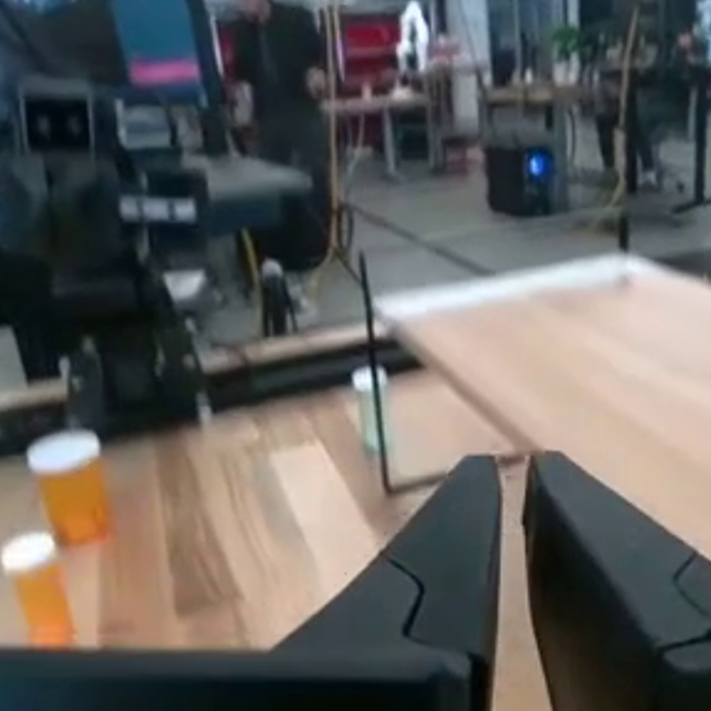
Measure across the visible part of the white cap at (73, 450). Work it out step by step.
Real size: about 4.8 cm
Edges: (27, 458), (100, 446)
Size in the image = sqrt((100 - 27)^2 + (458 - 446)^2) = 74 px
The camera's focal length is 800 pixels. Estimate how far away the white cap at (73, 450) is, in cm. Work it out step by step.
Depth = focal length * real size / size in the image = 800 * 4.8 / 74 = 51.9 cm
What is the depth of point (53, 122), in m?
0.541
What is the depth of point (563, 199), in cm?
509.2
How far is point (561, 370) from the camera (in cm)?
39.8
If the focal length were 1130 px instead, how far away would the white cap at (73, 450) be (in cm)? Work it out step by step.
Depth = focal length * real size / size in the image = 1130 * 4.8 / 74 = 73.3 cm
